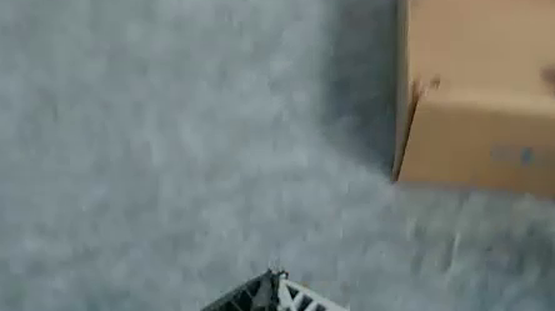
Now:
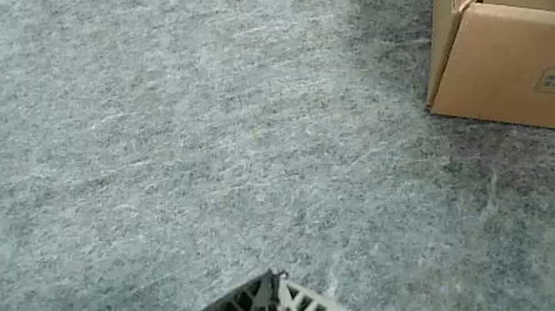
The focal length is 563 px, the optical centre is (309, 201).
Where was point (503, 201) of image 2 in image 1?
[466, 261]
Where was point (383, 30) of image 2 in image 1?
[352, 108]
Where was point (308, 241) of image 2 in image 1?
hidden
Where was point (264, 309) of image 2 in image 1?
on the gripper
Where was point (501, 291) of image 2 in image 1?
out of view
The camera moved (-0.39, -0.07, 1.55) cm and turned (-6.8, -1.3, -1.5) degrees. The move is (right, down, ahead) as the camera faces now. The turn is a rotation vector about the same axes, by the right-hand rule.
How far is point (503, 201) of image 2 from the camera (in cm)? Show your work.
Same point in image 1: (466, 261)
Lens distortion: small
Corrected for the turn = (466, 261) rotated by (6.8, 1.3, 1.5) degrees = (478, 198)
Disparity in x = 478 − 503 = -25 px
Pixels from centre = 478 − 309 = 169 px
Depth = (focal length × move right − pixels from centre × move ahead) ÷ disparity = (563 × (-0.39) − 169 × 1.55) ÷ (-25) = (-219.57 − 261.95) ÷ (-25) = -481.52 ÷ (-25) = 19.3 cm
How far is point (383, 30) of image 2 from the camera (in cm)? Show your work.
Same point in image 1: (352, 108)
Lens distortion: small
Corrected for the turn = (352, 108) rotated by (6.8, 1.3, 1.5) degrees = (370, 39)
Disparity in x = 370 − 383 = -13 px
Pixels from centre = 370 − 309 = 61 px
Depth = (focal length × move right − pixels from centre × move ahead) ÷ disparity = (563 × (-0.39) − 61 × 1.55) ÷ (-13) = (-219.57 − 94.55) ÷ (-13) = -314.12 ÷ (-13) = 24.2 cm
